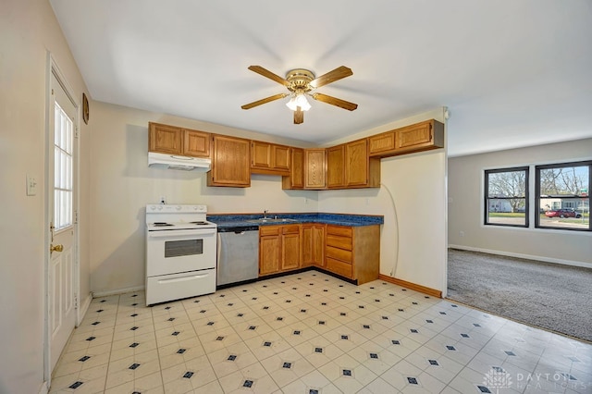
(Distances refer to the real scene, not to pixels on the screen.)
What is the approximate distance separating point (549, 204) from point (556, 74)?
14.6 ft

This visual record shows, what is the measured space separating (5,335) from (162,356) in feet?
3.82

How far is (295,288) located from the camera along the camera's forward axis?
369 centimetres

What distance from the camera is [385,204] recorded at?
4.16m

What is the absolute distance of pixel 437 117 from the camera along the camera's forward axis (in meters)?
3.39

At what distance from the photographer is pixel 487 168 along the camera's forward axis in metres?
6.21

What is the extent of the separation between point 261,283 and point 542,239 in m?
6.23

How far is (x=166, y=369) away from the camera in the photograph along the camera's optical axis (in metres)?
1.88

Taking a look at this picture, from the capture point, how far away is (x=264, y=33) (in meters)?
1.91

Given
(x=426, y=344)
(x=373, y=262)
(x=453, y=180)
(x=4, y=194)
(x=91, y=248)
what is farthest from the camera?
(x=453, y=180)

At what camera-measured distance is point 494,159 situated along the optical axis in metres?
6.11

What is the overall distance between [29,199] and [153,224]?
2122 mm

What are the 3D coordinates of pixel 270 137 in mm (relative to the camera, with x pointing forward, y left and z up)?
(4820, 506, 1187)

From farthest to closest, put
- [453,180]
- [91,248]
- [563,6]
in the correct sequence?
[453,180] → [91,248] → [563,6]

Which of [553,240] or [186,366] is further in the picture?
[553,240]

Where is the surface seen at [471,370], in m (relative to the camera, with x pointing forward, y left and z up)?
(1.90, -1.38, -1.36)

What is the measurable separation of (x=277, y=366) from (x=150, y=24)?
9.30ft

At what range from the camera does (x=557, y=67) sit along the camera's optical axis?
2359 mm

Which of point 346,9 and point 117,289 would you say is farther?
point 117,289

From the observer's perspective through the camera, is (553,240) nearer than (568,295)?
No

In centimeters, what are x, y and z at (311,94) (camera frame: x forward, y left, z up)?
(263, -17, 111)

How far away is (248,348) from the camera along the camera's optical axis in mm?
2166

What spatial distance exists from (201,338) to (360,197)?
11.1ft
